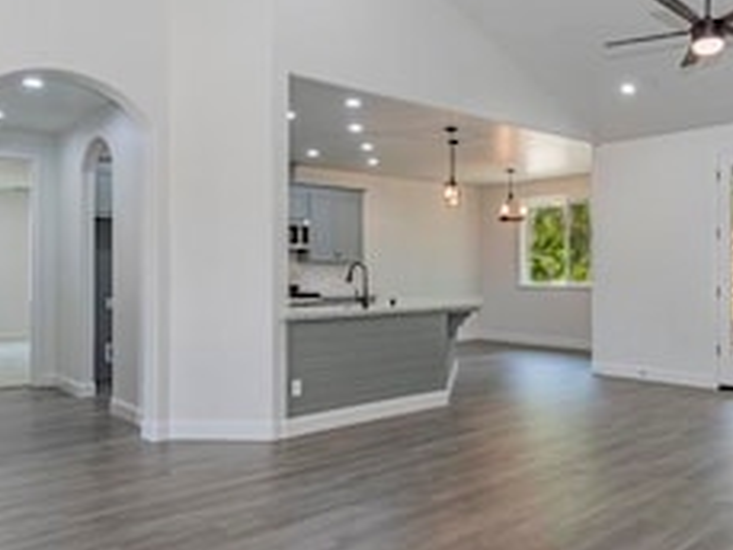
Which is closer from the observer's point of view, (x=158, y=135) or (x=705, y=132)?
(x=158, y=135)

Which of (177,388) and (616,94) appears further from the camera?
(616,94)

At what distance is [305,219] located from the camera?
32.7 ft

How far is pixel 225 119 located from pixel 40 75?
1.17 metres

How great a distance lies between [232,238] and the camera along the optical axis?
5639 millimetres

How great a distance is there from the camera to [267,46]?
557 cm

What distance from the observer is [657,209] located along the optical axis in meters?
7.93

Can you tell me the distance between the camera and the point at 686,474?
440cm

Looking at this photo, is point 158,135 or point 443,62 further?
point 443,62

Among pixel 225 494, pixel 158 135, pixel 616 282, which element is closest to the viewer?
pixel 225 494

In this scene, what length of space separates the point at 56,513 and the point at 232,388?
1632mm

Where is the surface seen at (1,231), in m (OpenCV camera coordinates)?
(-6.06, -0.79, 14.12)

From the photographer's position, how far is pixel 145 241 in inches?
229

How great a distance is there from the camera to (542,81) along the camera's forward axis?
294 inches

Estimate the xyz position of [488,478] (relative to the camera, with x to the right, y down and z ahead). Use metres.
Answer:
(0.79, 1.23, 4.54)

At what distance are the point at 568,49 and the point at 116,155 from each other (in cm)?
412

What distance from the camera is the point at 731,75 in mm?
6356

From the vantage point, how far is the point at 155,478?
481cm

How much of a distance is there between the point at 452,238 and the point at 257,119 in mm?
7107

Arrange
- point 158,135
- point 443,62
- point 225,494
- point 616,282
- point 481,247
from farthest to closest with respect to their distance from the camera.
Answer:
point 481,247
point 616,282
point 443,62
point 158,135
point 225,494

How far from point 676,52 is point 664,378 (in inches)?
141

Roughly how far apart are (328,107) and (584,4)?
243cm

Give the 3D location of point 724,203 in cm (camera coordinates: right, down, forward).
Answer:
(379, -76, 728)
